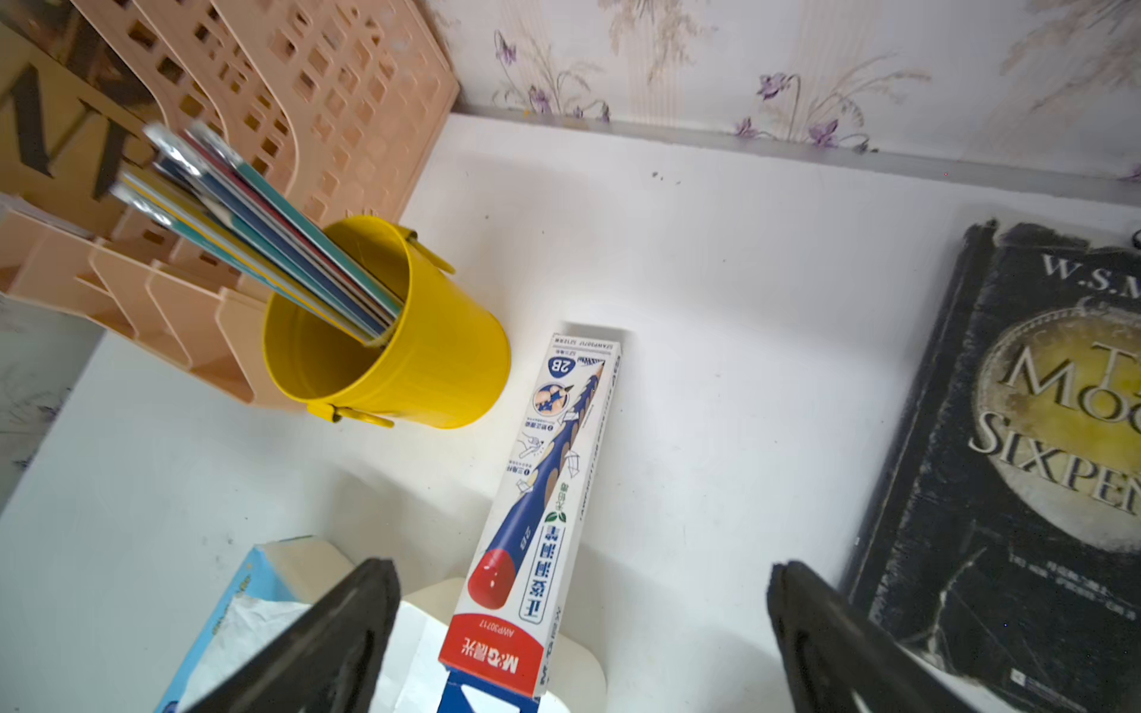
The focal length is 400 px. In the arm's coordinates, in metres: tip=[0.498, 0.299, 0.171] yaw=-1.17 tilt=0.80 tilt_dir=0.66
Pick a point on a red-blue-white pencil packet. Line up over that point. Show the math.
Red-blue-white pencil packet: at (543, 493)
Where the gripper would land: (643, 527)
Gap right in the picture ≈ -0.048 m
Gap up in the picture ≈ 0.017 m
Picture right, in the arm's axes = (cos(yaw), sin(yaw)) = (cos(-1.17), sin(-1.17)) = (0.390, -0.921)
Picture up, in the arm's axes = (-sin(yaw), cos(yaw)) = (0.921, 0.390)
Move = gap right * picture right + gap up * picture up = -0.048 * (0.390, -0.921) + 0.017 * (0.921, 0.390) = (-0.003, 0.051) m
New position = tip + move = (0.498, 0.299) + (-0.003, 0.051) = (0.495, 0.350) m
Distance to move = sqrt((-0.003)^2 + 0.051^2) = 0.051 m
Already lined up (within 0.02 m)? 0.051 >= 0.02, so no
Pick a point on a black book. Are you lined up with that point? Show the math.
Black book: at (1018, 462)
Where the gripper would land: (643, 527)
Gap right in the picture ≈ 0.185 m
Gap up in the picture ≈ 0.034 m
Picture right, in the arm's axes = (cos(yaw), sin(yaw)) = (cos(-1.17), sin(-1.17)) = (0.390, -0.921)
Picture up, in the arm's axes = (-sin(yaw), cos(yaw)) = (0.921, 0.390)
Move = gap right * picture right + gap up * picture up = 0.185 * (0.390, -0.921) + 0.034 * (0.921, 0.390) = (0.103, -0.157) m
New position = tip + move = (0.498, 0.299) + (0.103, -0.157) = (0.601, 0.142) m
Distance to move = sqrt(0.103^2 + (-0.157)^2) = 0.188 m
Lined up (within 0.02 m)? 0.188 >= 0.02, so no
